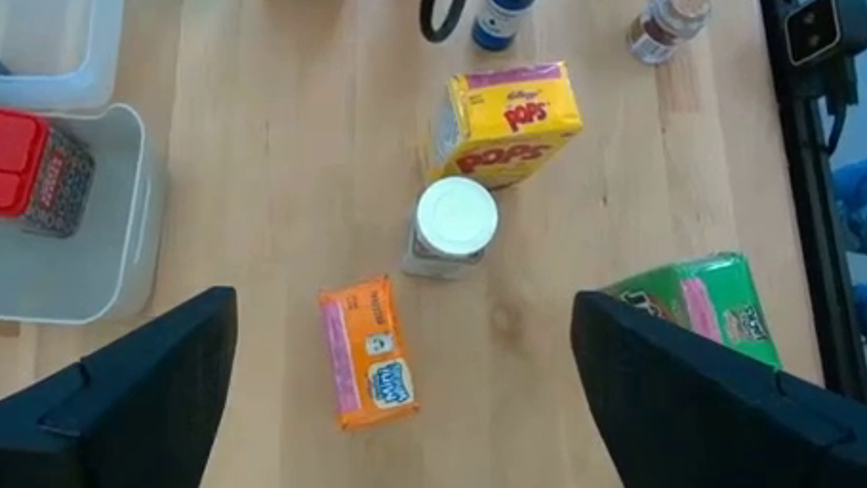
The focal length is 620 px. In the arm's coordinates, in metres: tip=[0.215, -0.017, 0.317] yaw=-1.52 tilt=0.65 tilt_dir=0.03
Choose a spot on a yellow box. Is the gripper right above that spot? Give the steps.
Yellow box: pixel (509, 121)
Spot straight below the gripper: (359, 368)
Offset right in the image ≈ 0.083 m
Offset up in the image ≈ 0.131 m
Image right, in the arm's axes = (cos(yaw), sin(yaw)) = (cos(-1.52), sin(-1.52)) = (0.051, -0.999)
Image up, in the arm's axes = (-sin(yaw), cos(yaw)) = (0.999, 0.051)
Move = offset right × image right + offset up × image up = 0.083 × (0.051, -0.999) + 0.131 × (0.999, 0.051) = (0.135, -0.076) m
Target = tip + move = (0.215, -0.017) + (0.135, -0.076) = (0.350, -0.093) m
Length of the move = √(0.135² + (-0.076)²) = 0.155 m
Lined up (within 0.02 m)? 0.155 ≥ 0.02, so no
